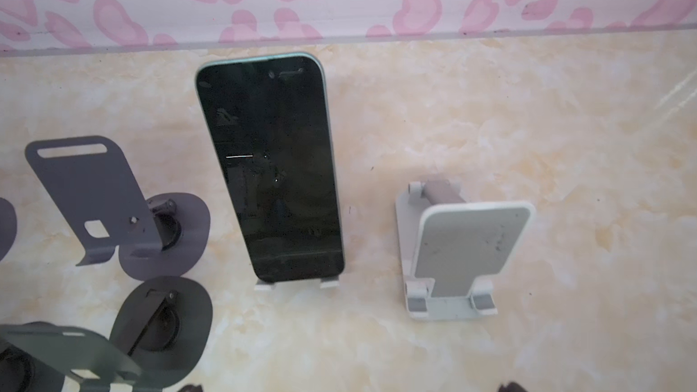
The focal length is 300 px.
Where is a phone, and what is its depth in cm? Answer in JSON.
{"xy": [270, 169], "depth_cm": 18.9}
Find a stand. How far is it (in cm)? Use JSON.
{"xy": [265, 285], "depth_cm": 23.7}
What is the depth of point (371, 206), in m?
0.284
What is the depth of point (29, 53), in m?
0.398
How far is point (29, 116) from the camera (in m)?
0.347
